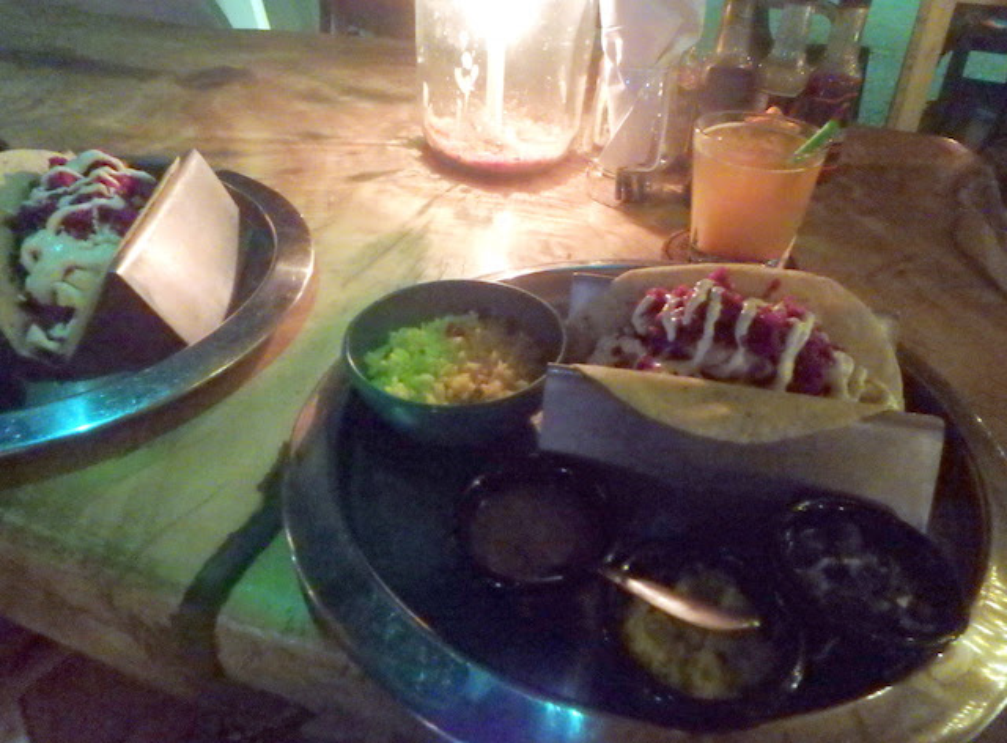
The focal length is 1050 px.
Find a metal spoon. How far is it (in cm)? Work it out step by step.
Position in the image: (682, 605)
Endpoints: (598, 573), (757, 628)
Size in pixels = √((757 − 598)² + (628 − 573)²) = 168 px
Real size ≈ 6.0 cm
Depth = focal length × real size ÷ size in pixels = 1050 × 6.0 ÷ 168 = 37.5 cm
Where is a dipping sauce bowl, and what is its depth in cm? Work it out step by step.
Position in the image: (867, 575)
Endpoints: (778, 524), (963, 628)
Size in pixels = √((963 − 778)² + (628 − 524)²) = 212 px
Real size ≈ 7.8 cm
Depth = focal length × real size ÷ size in pixels = 1050 × 7.8 ÷ 212 = 38.6 cm
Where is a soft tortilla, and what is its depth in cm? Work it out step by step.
Position in the image: (726, 397)
Endpoints: (571, 347), (899, 372)
Size in pixels = √((899 − 571)² + (372 − 347)²) = 329 px
Real size ≈ 13.5 cm
Depth = focal length × real size ÷ size in pixels = 1050 × 13.5 ÷ 329 = 43.1 cm
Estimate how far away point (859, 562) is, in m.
0.39
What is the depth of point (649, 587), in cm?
38.1
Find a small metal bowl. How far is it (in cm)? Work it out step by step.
Position in the image: (436, 307)
Endpoints: (348, 369), (565, 345)
Size in pixels = √((565 − 348)² + (369 − 345)²) = 218 px
Real size ≈ 10.3 cm
Depth = focal length × real size ÷ size in pixels = 1050 × 10.3 ÷ 218 = 49.6 cm
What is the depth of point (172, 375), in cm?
48.3
